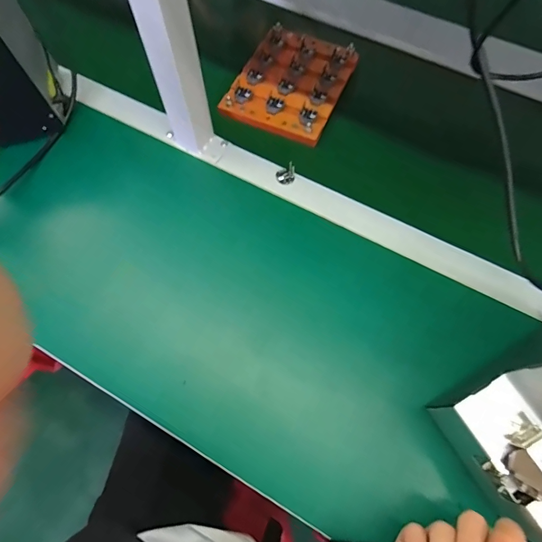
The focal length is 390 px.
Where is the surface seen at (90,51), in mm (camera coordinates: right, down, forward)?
(-355, -433, 761)

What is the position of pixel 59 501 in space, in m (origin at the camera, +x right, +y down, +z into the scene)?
(-0.516, 0.562, 0.943)

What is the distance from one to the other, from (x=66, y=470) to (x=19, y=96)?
0.911 metres

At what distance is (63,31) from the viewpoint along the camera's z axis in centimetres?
68.7

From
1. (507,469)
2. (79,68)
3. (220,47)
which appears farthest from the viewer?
(220,47)

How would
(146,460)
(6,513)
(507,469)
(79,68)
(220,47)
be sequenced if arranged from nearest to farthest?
1. (507,469)
2. (146,460)
3. (79,68)
4. (6,513)
5. (220,47)

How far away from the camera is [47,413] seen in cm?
101.4

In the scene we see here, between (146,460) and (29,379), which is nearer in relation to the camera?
(146,460)

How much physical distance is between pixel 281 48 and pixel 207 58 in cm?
105.8

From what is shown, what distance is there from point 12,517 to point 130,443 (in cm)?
63.3

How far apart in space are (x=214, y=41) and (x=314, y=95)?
115.1cm

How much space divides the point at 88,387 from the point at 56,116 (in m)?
0.776

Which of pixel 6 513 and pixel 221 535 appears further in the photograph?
pixel 6 513

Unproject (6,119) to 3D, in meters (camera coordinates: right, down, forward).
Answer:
(-0.307, -0.175, 0.448)

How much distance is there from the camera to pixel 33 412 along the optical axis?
101.2 centimetres

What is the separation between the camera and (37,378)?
102.4 cm

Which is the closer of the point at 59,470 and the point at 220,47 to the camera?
the point at 59,470

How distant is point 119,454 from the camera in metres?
0.553

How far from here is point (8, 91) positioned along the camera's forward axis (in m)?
0.430

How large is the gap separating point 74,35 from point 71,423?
35.62 inches

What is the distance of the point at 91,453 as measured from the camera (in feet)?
3.275

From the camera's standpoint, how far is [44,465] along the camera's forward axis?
38.26 inches

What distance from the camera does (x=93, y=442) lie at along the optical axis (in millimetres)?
1010
